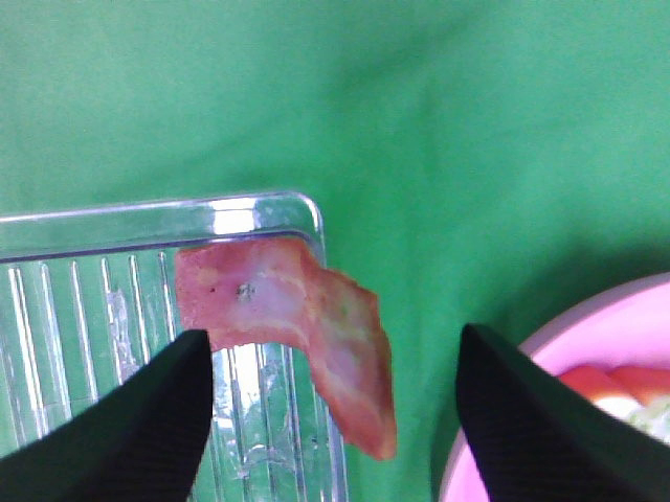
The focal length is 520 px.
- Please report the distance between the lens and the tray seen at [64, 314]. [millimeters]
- 200 mm.
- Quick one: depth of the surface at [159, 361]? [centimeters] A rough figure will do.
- 10 cm.
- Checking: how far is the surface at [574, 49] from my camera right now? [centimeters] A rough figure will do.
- 20 cm.
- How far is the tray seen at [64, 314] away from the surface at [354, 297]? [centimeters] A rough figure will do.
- 13 cm.
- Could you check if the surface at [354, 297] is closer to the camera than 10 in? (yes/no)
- Yes.
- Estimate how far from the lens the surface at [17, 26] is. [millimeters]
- 187 mm.
